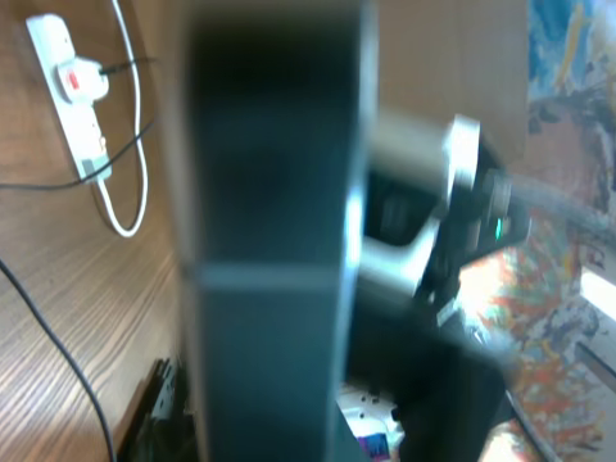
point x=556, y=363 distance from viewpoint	3.04 metres.
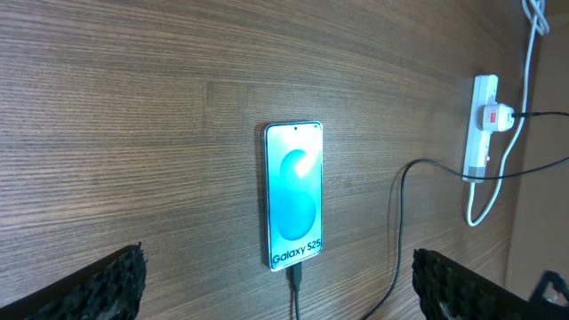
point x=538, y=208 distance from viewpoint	0.78 metres.
